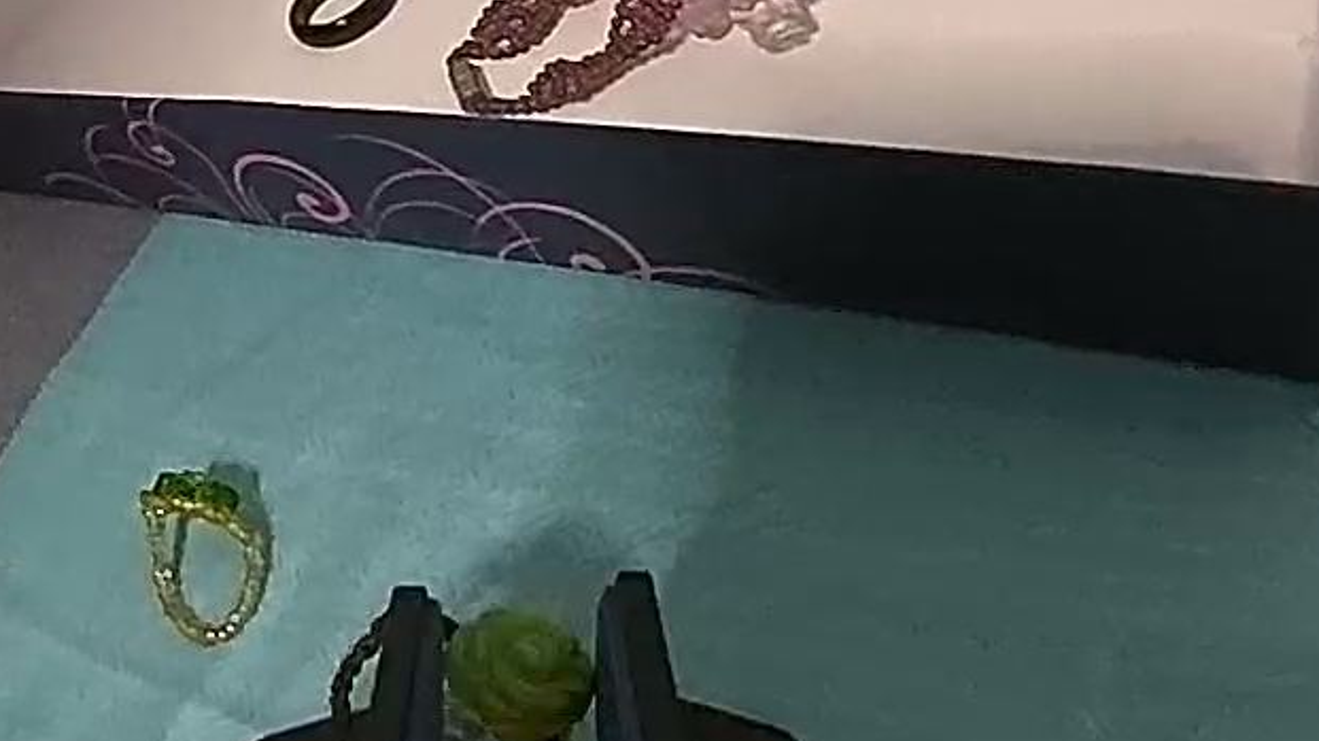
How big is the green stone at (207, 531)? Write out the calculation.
Physical span ≈ 2.5 cm
Opposite edges: (198, 466), (225, 645)
Apparent span = √((225 − 198)² + (645 − 466)²) = 181 px
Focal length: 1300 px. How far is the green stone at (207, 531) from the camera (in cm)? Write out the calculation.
Distance from the camera = focal length × physical span ÷ apparent span = 1300 × 2.5 ÷ 181 = 18.0 cm
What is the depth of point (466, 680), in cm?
12.9
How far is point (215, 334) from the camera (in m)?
0.207
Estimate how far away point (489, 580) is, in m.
0.158
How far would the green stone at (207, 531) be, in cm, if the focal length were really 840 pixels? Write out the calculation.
Distance from the camera = focal length × physical span ÷ apparent span = 840 × 2.5 ÷ 181 = 11.6 cm
